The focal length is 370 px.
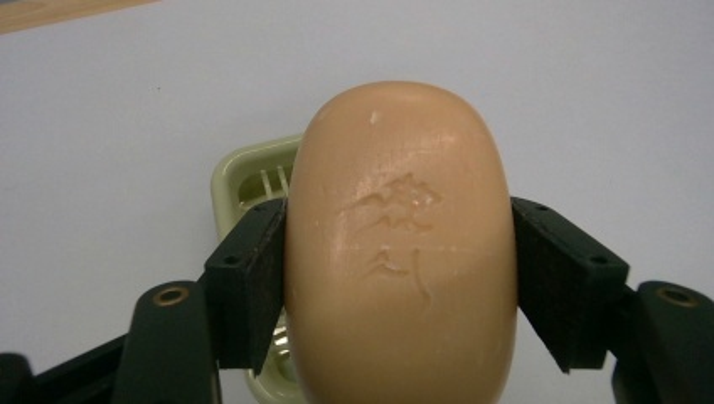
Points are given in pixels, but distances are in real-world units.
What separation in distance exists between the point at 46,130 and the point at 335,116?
9.05 inches

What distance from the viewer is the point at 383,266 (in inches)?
2.87

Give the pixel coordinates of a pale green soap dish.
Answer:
[246,179]

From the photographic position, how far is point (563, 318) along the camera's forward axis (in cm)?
7.3

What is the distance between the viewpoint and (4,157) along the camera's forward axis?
0.212 m

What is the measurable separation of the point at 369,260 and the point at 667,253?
8.27 inches

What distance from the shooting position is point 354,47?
0.851ft

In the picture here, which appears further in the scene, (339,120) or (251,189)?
(251,189)

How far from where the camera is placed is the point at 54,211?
198 millimetres

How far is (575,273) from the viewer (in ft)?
0.226

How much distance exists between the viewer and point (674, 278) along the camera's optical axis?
7.58 inches

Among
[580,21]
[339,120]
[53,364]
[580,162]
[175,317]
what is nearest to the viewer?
[175,317]

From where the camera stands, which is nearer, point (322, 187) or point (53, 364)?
point (322, 187)

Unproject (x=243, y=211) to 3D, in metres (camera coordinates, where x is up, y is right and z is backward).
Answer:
(-0.004, -0.057, -0.184)

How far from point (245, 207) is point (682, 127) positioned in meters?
0.280

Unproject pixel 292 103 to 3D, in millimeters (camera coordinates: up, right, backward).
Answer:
(64, -42, -236)

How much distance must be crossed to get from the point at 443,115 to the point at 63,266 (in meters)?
0.206

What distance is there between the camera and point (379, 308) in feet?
0.236
